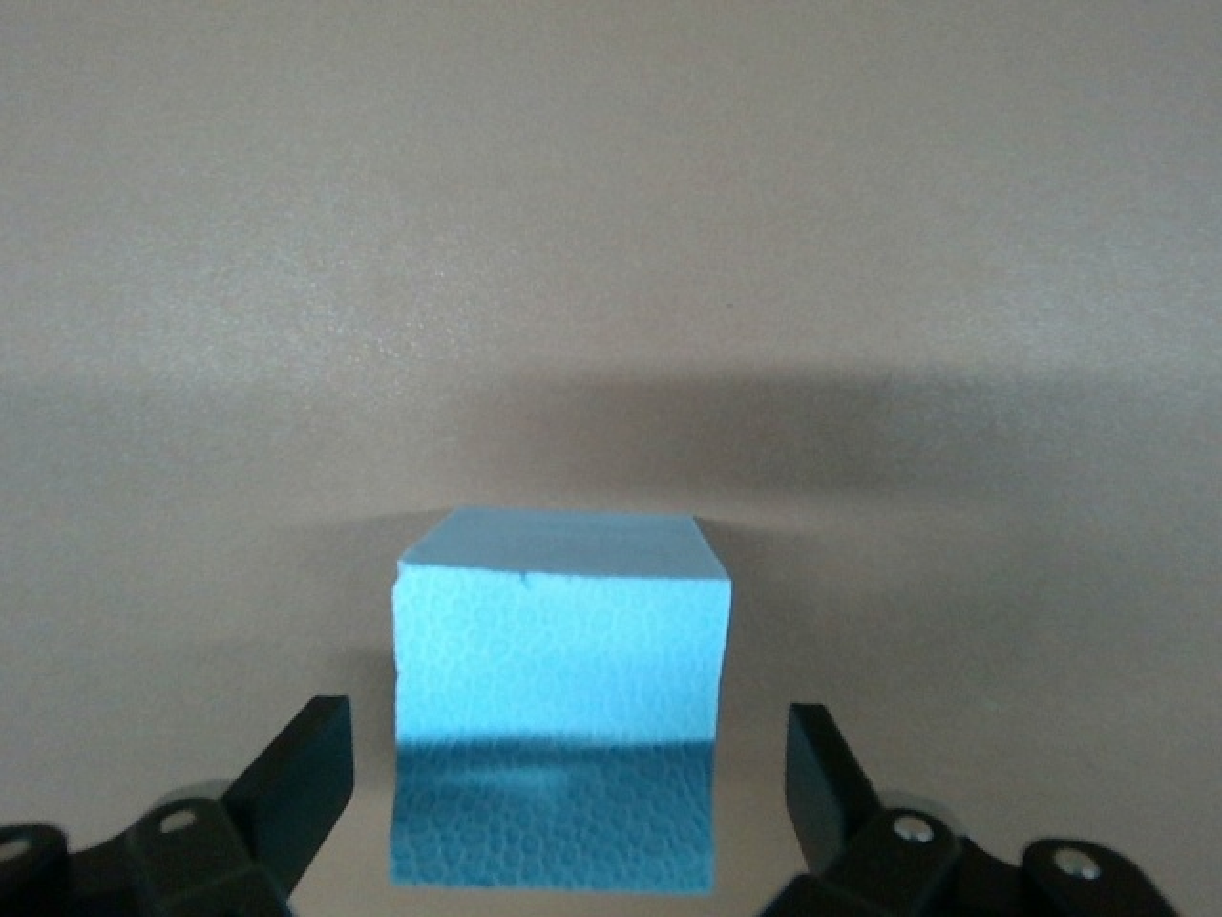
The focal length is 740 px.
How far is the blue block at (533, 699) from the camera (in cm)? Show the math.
True size ≈ 5.7 cm
Edge pixels: (397, 696), (719, 705)
Size in the image = √((719 − 397)² + (705 − 696)²) = 322 px
Depth = focal length × true size / size in the image = 740 × 5.7 / 322 = 13.1 cm
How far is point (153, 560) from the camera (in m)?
0.181
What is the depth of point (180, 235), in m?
0.172
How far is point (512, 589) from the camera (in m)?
0.130
